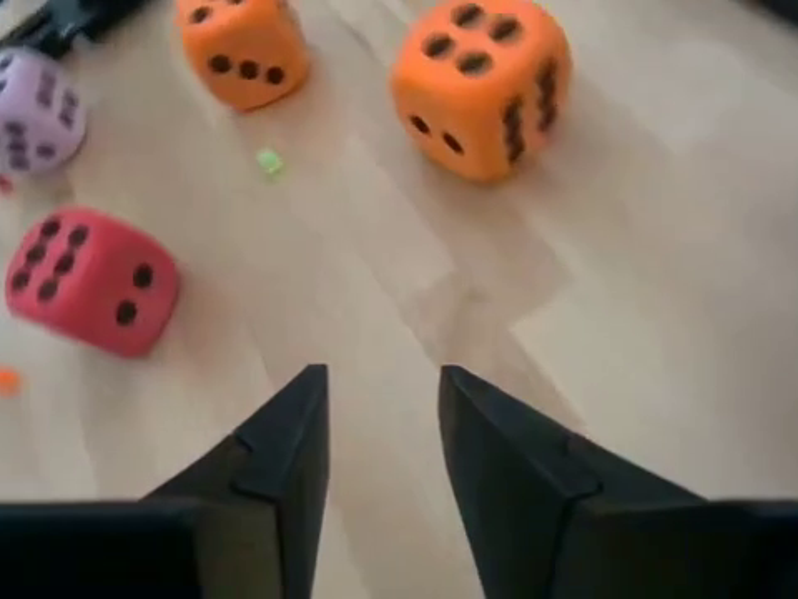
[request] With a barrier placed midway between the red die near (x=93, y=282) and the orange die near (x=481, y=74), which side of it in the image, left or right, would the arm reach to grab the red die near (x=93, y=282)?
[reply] Left.
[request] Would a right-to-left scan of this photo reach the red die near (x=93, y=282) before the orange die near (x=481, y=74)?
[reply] No.
